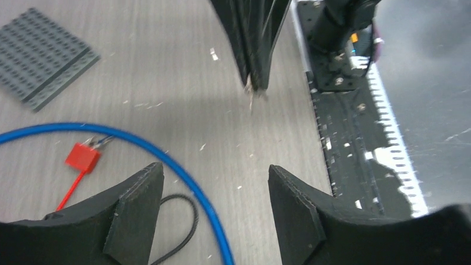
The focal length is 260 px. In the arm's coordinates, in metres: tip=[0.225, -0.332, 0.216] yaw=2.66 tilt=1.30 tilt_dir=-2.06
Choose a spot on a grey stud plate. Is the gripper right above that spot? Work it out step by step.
Grey stud plate: at (28, 56)
Going straight down, the gripper lands at: (209, 215)
Error right in the picture ~ -0.278 m
Error up in the picture ~ 0.226 m
Picture right, in the arm's axes = (cos(yaw), sin(yaw)) = (cos(2.66), sin(2.66)) = (-0.886, 0.463)
Picture up, in the arm's axes = (-sin(yaw), cos(yaw)) = (-0.463, -0.886)
Move = error right * picture right + error up * picture up = -0.278 * (-0.886, 0.463) + 0.226 * (-0.463, -0.886) = (0.142, -0.329) m
Goal = tip + move = (0.225, -0.332) + (0.142, -0.329) = (0.367, -0.661) m
Distance to move = sqrt(0.142**2 + (-0.329)**2) = 0.358 m
Lined up (within 0.02 m)? 0.358 >= 0.02, so no
